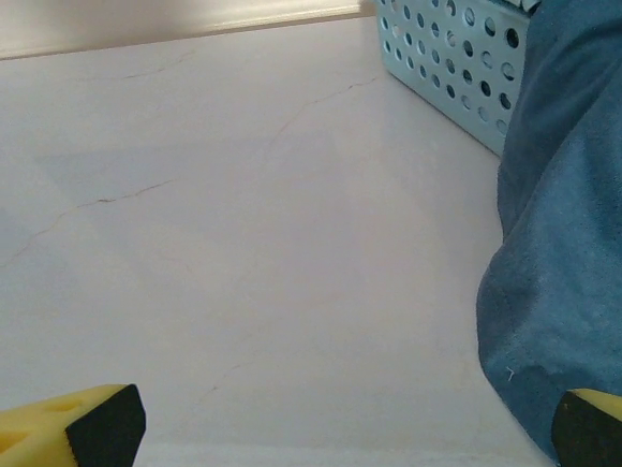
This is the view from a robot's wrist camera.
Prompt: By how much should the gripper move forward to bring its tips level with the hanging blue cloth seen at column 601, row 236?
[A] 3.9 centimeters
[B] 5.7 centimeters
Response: B

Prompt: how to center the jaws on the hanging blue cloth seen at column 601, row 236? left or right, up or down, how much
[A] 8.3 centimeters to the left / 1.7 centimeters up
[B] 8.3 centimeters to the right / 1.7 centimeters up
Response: B

